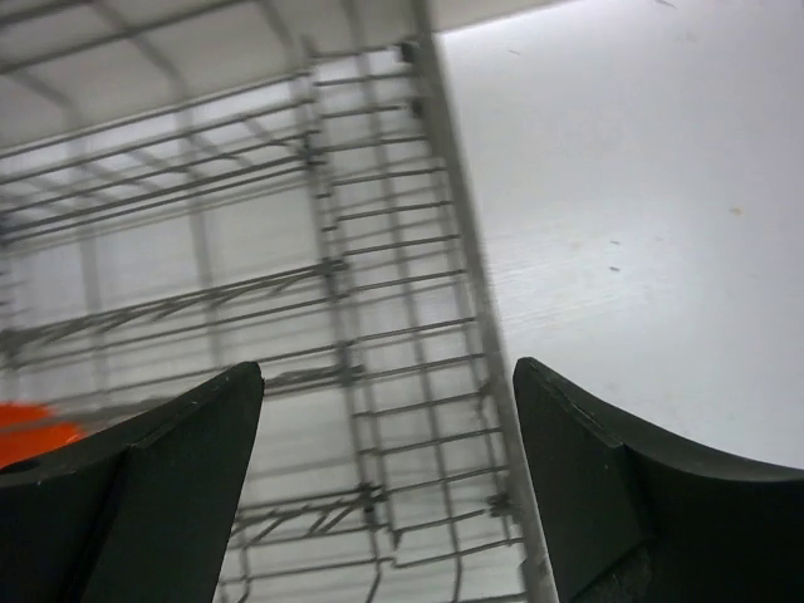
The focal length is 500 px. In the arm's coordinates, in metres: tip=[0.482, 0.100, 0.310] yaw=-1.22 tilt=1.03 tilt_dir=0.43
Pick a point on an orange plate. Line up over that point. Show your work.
Orange plate: at (28, 442)
Going straight down, the gripper lands at: (443, 374)
Offset right in the picture ≈ -0.315 m
Offset up in the picture ≈ -0.050 m
Picture right, in the arm's axes = (cos(yaw), sin(yaw)) = (cos(-1.22), sin(-1.22)) = (0.344, -0.939)
Picture up, in the arm's axes = (-sin(yaw), cos(yaw)) = (0.939, 0.344)
Move = offset right * picture right + offset up * picture up = -0.315 * (0.344, -0.939) + (-0.050) * (0.939, 0.344) = (-0.155, 0.279) m
Target = tip + move = (0.482, 0.100) + (-0.155, 0.279) = (0.327, 0.379) m
Length of the move = sqrt((-0.155)^2 + 0.279^2) = 0.319 m
Lined up to begin with (within 0.02 m)? 0.319 >= 0.02, so no
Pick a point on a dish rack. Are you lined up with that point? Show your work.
Dish rack: at (341, 302)
Going straight down, the gripper lands at: (443, 374)
Offset right in the picture ≈ -0.087 m
Offset up in the picture ≈ 0.064 m
Picture right, in the arm's axes = (cos(yaw), sin(yaw)) = (cos(-1.22), sin(-1.22)) = (0.344, -0.939)
Picture up, in the arm's axes = (-sin(yaw), cos(yaw)) = (0.939, 0.344)
Move = offset right * picture right + offset up * picture up = -0.087 * (0.344, -0.939) + 0.064 * (0.939, 0.344) = (0.030, 0.104) m
Target = tip + move = (0.482, 0.100) + (0.030, 0.104) = (0.512, 0.204) m
Length of the move = sqrt(0.030^2 + 0.104^2) = 0.108 m
Lined up (within 0.02 m)? 0.108 >= 0.02, so no
